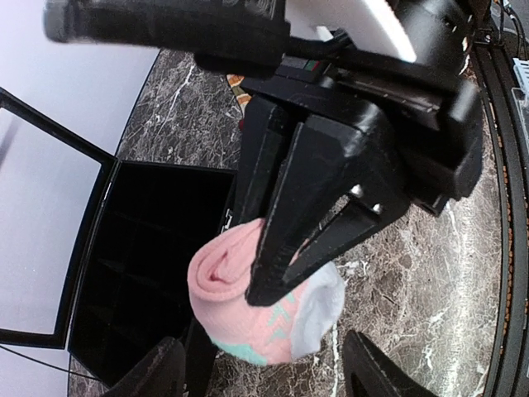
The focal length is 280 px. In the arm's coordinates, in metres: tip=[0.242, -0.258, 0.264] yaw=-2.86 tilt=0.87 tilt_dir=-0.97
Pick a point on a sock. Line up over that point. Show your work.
Sock: at (282, 332)
Where the gripper would land: (293, 338)
Error right in the image ≈ -0.004 m
Error up in the image ≈ 0.004 m
Image right, in the arm's axes = (cos(yaw), sin(yaw)) = (cos(-2.86), sin(-2.86)) = (-0.961, -0.278)
Image up, in the arm's axes = (-sin(yaw), cos(yaw)) = (0.278, -0.961)
Move = error right × image right + error up × image up = -0.004 × (-0.961, -0.278) + 0.004 × (0.278, -0.961) = (0.005, -0.003) m
Goal = tip + move = (0.242, -0.258) + (0.005, -0.003) = (0.247, -0.261) m
Distance to move = √(0.005² + (-0.003)²) = 0.006 m
Lined up to begin with (within 0.02 m)? 0.006 < 0.02, so yes
